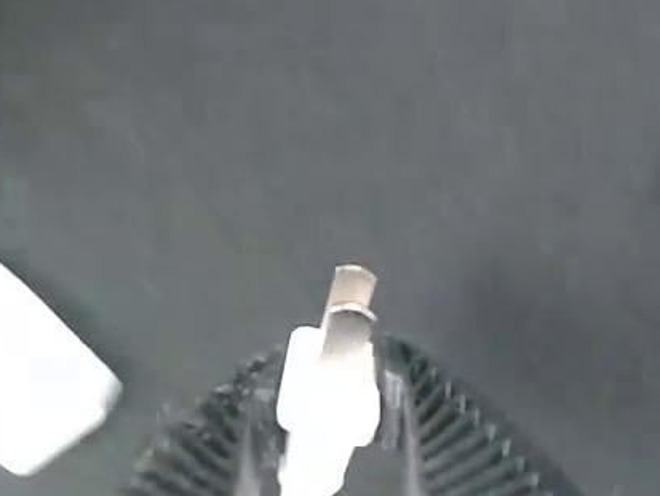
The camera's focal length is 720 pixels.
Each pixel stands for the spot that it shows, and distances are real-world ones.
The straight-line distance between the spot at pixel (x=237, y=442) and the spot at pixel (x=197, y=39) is 10.9 centimetres.
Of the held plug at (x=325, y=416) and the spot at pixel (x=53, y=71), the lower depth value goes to the held plug at (x=325, y=416).
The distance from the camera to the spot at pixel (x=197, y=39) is 17.8 centimetres.
